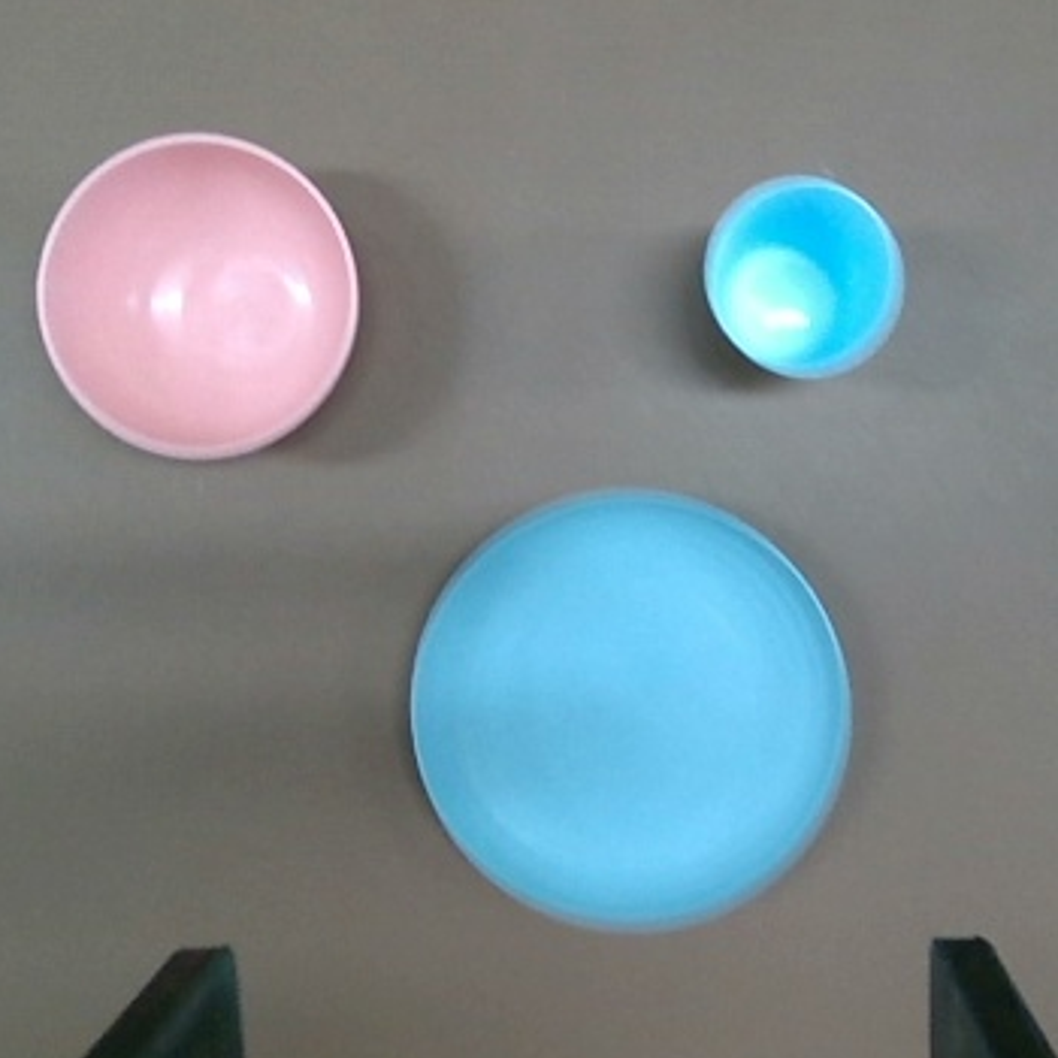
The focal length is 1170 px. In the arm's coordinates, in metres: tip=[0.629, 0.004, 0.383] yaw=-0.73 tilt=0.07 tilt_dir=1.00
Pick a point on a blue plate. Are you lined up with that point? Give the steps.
Blue plate: at (633, 708)
Where the gripper would land: (645, 619)
Error right in the picture ≈ -0.007 m
Error up in the picture ≈ -0.042 m
Picture right, in the arm's axes = (cos(yaw), sin(yaw)) = (cos(-0.73), sin(-0.73)) = (0.745, -0.667)
Picture up, in the arm's axes = (-sin(yaw), cos(yaw)) = (0.667, 0.745)
Move = error right * picture right + error up * picture up = -0.007 * (0.745, -0.667) + (-0.042) * (0.667, 0.745) = (-0.033, -0.027) m
New position = tip + move = (0.629, 0.004) + (-0.033, -0.027) = (0.596, -0.023) m
Distance to move = sqrt((-0.033)^2 + (-0.027)^2) = 0.043 m
Lined up (within 0.02 m)? 0.043 >= 0.02, so no
